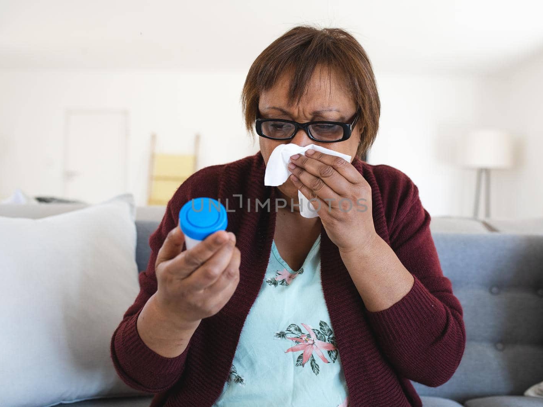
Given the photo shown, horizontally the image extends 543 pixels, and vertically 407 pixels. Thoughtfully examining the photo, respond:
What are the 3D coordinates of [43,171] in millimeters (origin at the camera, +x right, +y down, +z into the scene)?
(-3537, -503, 7100)

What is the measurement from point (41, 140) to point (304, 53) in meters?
7.22

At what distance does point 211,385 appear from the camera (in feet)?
3.01

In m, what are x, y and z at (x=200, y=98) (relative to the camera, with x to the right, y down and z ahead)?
(-1.06, -1.59, 6.86)

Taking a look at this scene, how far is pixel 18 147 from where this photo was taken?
715cm

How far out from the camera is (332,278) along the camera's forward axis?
95 centimetres

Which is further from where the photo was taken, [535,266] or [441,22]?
[441,22]

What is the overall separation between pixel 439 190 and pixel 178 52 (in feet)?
13.5

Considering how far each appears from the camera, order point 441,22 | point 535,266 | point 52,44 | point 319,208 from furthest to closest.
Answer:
point 52,44 → point 441,22 → point 535,266 → point 319,208

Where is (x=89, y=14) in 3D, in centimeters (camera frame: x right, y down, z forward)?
(-189, -196, 475)

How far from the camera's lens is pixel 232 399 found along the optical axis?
93 centimetres

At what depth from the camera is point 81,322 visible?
1094 mm

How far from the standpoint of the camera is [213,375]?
0.92m

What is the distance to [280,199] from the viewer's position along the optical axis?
3.50 ft

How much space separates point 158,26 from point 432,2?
2.81 meters

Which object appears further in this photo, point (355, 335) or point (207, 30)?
point (207, 30)

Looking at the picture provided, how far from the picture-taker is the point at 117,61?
650 cm

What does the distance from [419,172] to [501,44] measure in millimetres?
2033

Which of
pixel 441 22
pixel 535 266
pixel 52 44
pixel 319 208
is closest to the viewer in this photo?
pixel 319 208

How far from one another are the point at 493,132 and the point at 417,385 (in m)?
4.99

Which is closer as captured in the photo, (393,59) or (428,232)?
(428,232)

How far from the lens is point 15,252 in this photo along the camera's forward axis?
42.3 inches

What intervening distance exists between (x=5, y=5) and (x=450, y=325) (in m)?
5.28
